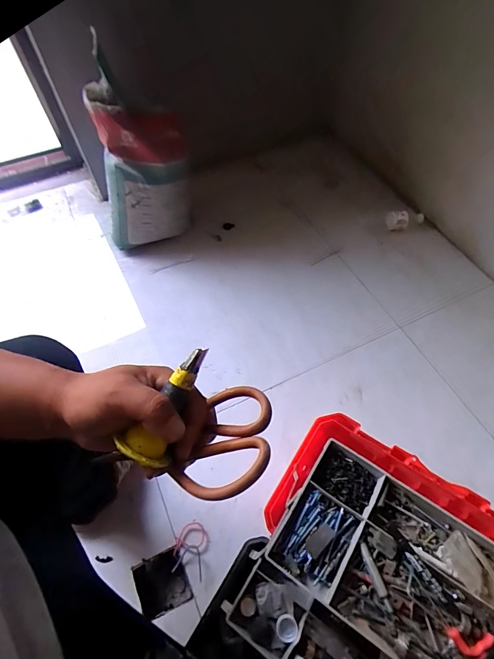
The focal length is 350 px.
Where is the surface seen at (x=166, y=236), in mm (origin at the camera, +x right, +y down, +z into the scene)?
(-267, -308, 1150)

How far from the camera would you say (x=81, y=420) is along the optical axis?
0.933ft

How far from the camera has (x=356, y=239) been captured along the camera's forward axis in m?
1.174

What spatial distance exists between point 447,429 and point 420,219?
731mm

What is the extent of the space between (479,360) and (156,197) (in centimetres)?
101.5

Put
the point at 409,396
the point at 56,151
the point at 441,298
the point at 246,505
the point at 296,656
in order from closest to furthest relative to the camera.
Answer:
the point at 296,656 < the point at 246,505 < the point at 409,396 < the point at 441,298 < the point at 56,151

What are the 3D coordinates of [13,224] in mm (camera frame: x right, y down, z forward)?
(-825, -370, 1227)

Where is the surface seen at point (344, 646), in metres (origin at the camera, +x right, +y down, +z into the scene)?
(0.146, 0.473, 0.518)

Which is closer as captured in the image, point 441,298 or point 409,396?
point 409,396

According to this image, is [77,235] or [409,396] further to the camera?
[77,235]

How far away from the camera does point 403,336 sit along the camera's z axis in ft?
3.273

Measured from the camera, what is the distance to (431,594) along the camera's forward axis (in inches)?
18.87

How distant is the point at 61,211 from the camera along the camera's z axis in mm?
1230

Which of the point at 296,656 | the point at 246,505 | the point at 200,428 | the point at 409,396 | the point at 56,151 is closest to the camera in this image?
the point at 200,428

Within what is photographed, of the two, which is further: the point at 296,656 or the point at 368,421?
the point at 368,421

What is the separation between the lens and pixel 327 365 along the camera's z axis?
38.04 inches

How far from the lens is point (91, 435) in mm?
304

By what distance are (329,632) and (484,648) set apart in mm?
204

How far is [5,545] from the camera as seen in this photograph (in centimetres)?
32.5

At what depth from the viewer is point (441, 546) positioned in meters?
0.513

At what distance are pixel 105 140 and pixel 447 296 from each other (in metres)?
1.075

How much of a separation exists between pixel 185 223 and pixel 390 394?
80.1 centimetres

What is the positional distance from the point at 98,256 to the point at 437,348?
1152 mm
